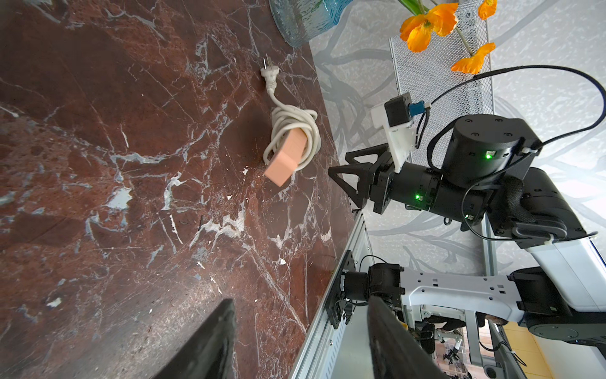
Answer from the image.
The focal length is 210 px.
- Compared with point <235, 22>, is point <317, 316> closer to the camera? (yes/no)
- No
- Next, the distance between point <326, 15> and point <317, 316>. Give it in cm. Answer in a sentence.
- The direct distance between point <326, 15> and point <317, 316> works out to 58.9 cm.
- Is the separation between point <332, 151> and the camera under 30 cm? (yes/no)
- No
